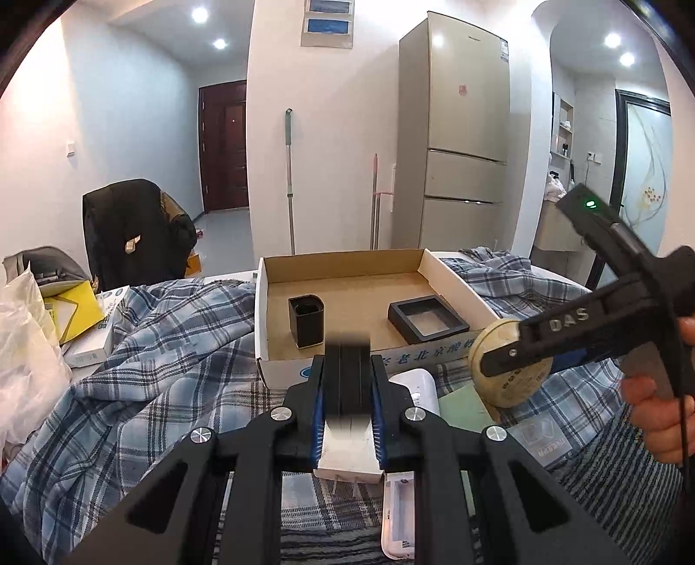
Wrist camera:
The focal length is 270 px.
Question: is the spot at pixel <468, 139> further away than 50 centimetres from cam
True or false?
Answer: True.

Question: is the spot at pixel <286, 130> further away than 300 centimetres from cam
True or false?
Answer: False.

Question: is the spot at pixel <497, 327> further away than 15 centimetres from cam
True or false?
Answer: True.

